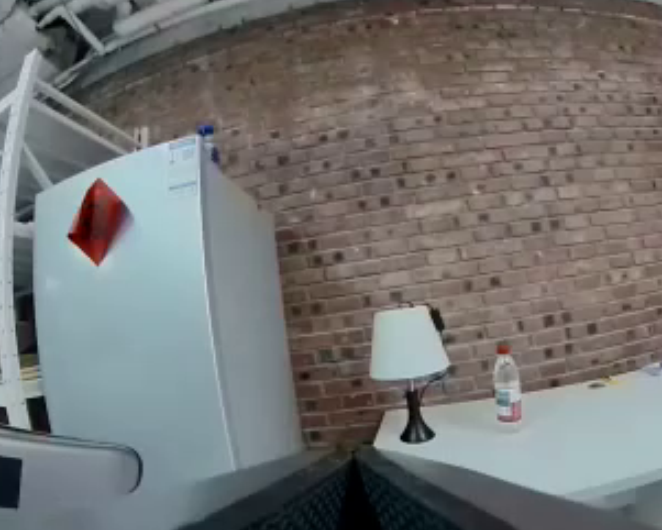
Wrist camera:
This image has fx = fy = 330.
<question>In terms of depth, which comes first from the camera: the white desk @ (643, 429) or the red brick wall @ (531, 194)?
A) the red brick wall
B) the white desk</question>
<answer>B</answer>
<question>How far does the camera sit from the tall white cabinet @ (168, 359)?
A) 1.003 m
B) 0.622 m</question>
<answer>B</answer>
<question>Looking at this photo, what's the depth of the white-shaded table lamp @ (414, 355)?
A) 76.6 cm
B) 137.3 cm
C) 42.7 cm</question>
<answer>A</answer>
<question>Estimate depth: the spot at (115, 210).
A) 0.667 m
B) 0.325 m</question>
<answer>A</answer>
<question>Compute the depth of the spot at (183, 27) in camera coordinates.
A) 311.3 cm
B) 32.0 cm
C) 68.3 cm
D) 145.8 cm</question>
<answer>D</answer>
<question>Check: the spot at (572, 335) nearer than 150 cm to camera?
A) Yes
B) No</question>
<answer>A</answer>
